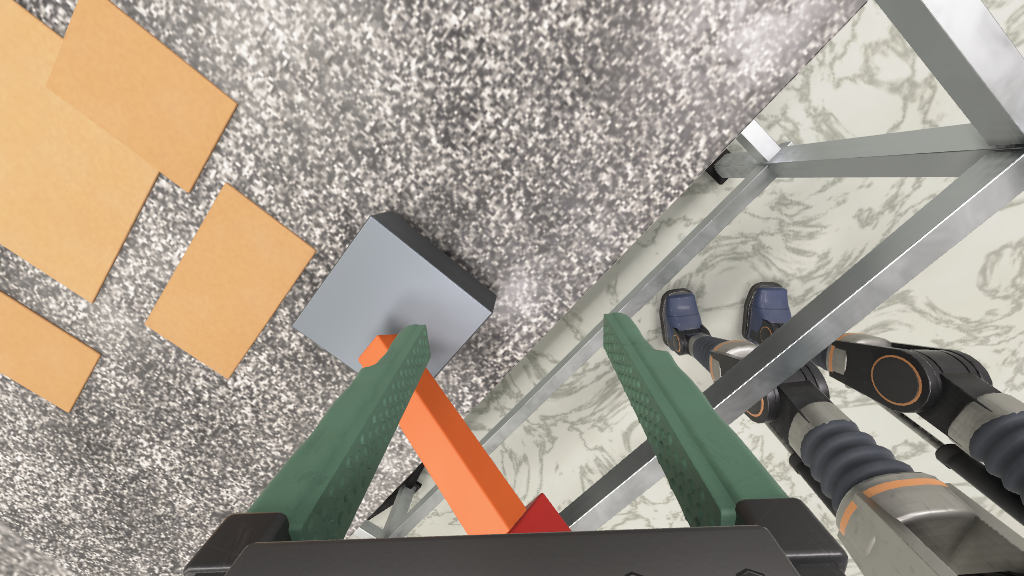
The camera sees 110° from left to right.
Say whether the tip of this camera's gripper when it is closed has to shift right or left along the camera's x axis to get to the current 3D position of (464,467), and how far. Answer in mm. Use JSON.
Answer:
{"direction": "left", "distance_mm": 34}

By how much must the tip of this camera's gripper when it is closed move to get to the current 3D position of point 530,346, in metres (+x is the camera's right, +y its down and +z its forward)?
(0.018, 0.039, 0.208)

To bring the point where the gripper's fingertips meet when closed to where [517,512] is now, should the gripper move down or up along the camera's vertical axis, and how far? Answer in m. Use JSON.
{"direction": "down", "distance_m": 0.131}

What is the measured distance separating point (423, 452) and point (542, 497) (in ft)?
0.32

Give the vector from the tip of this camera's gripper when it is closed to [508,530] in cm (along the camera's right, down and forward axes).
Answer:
(-0.4, 13.2, 6.2)

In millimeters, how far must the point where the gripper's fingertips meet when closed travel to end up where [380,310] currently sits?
189

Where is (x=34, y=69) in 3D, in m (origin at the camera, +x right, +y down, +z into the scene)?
(-0.414, -0.189, 0.312)

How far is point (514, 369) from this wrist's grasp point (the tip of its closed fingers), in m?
1.05

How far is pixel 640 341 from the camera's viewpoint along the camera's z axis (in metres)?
0.13

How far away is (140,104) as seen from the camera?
12.49 inches

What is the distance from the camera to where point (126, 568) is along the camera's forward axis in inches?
19.41

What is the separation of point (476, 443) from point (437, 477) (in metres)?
0.04

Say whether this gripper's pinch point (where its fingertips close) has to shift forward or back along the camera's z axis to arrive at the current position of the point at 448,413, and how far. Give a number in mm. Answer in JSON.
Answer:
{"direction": "forward", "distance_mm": 108}

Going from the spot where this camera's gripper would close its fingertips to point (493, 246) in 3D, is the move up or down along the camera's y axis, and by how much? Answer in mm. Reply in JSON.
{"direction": "up", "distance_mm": 62}

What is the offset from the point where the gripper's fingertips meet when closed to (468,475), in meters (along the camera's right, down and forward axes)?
(-0.031, 0.105, 0.076)

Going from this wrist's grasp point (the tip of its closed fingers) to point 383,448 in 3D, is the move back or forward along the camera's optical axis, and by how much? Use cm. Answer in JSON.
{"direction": "back", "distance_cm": 5.6}

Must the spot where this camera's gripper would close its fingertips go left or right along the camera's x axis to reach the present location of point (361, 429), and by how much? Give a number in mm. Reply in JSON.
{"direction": "left", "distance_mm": 42}

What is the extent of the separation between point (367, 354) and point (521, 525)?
16.9 centimetres

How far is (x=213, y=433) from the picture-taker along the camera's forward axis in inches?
16.60

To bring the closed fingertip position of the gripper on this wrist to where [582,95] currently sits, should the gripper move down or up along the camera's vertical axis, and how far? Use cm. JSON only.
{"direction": "up", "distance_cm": 18.5}
